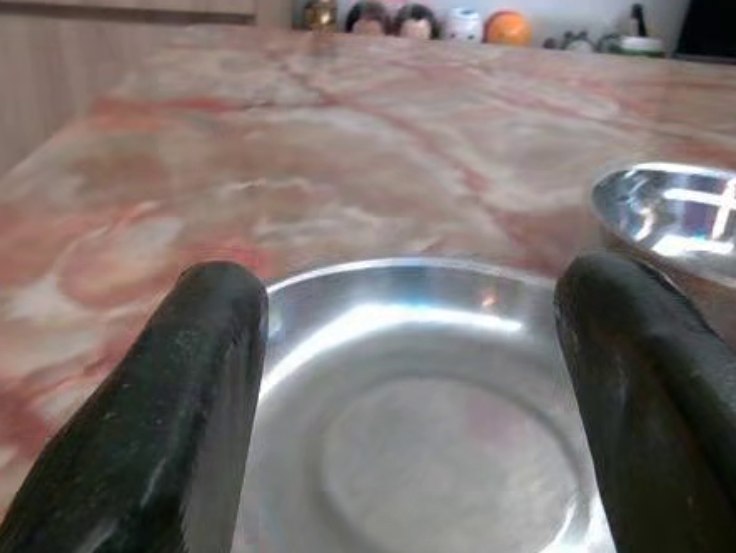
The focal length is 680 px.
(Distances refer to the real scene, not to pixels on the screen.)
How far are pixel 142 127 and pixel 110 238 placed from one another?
0.19m

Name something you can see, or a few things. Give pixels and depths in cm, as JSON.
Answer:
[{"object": "plate", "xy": [416, 451], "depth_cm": 24.6}]

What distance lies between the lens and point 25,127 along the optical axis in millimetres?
1055

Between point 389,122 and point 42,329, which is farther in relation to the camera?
point 389,122

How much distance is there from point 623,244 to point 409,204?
15.2 centimetres

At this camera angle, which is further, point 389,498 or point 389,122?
point 389,122

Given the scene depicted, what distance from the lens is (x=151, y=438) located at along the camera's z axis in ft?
0.20

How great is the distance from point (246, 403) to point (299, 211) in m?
0.33

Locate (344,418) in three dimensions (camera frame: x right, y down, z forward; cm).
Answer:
(-0.9, 5.3, 25.7)

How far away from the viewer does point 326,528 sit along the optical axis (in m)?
0.21

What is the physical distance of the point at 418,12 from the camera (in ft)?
4.65

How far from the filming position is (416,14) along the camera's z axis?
4.636 ft

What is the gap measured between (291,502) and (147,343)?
0.16 metres

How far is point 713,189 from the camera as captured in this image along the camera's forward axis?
1.225ft

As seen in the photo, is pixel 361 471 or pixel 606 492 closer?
pixel 606 492

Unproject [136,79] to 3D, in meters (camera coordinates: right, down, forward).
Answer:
(-0.223, -0.189, 0.637)

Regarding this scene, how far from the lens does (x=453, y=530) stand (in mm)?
219

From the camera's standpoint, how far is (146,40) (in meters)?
0.98
